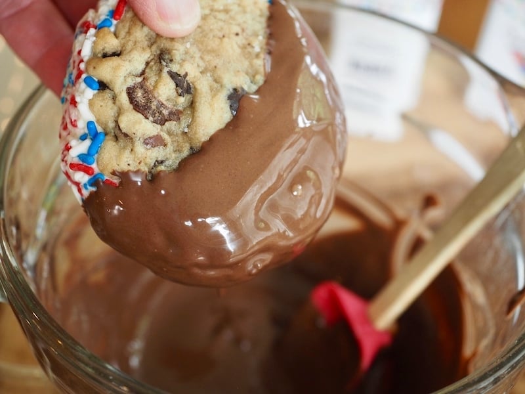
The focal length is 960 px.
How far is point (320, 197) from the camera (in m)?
0.239
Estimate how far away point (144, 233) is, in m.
0.230
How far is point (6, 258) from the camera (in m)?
0.255
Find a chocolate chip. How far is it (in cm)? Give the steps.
Position in the image: (150, 104)
Edges: (127, 87), (176, 121)
Size in pixels = sqrt((176 - 127)**2 + (121 - 87)**2) = 60 px
Physical size ~ 1.4 cm
Distance = focal length * physical size / size in pixels = 960 * 1.4 / 60 = 22.4 cm
